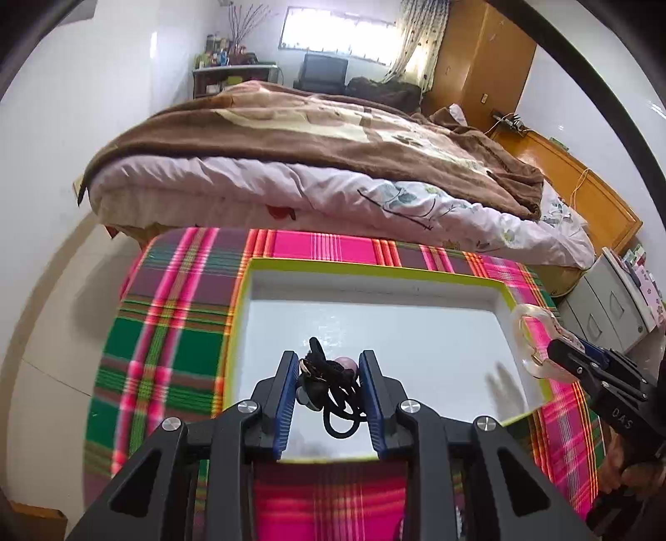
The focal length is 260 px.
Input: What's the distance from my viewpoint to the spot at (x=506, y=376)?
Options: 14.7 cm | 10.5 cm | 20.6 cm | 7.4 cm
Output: 20.6 cm
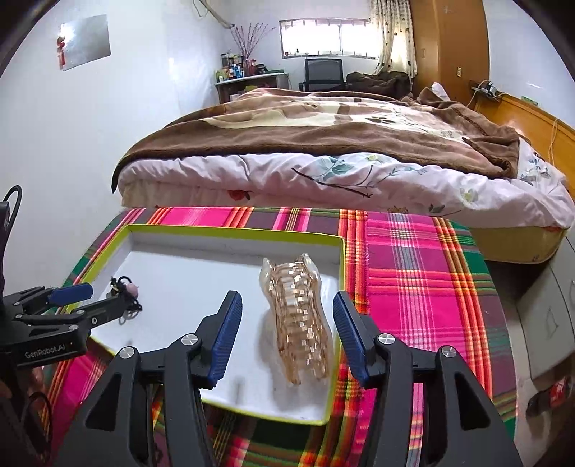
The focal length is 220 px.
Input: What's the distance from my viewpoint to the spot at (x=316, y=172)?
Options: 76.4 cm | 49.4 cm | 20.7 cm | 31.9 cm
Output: 49.4 cm
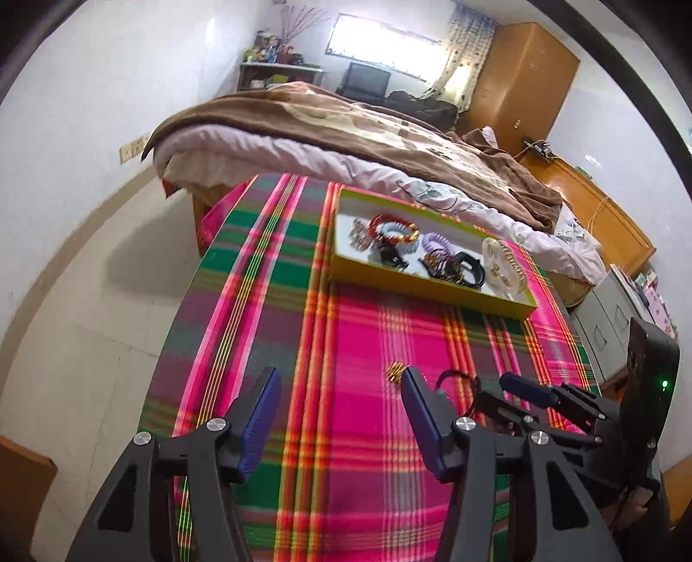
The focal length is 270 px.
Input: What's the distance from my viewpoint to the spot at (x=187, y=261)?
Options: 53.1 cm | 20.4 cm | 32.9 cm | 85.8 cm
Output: 85.8 cm
